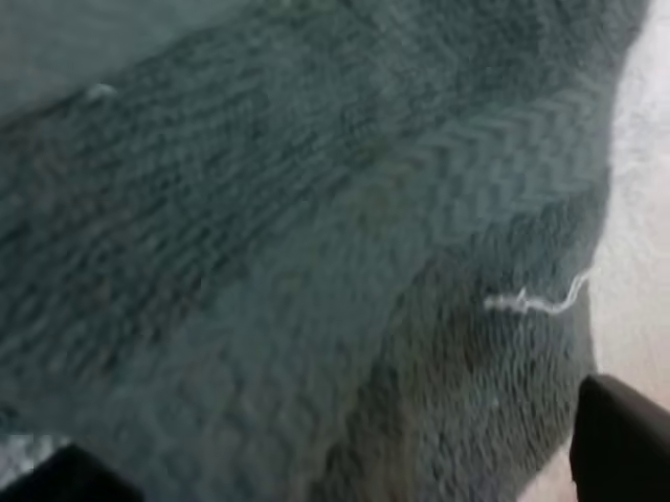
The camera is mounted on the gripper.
The distance between the lens and pixel <3, 136> is 7.1 cm.
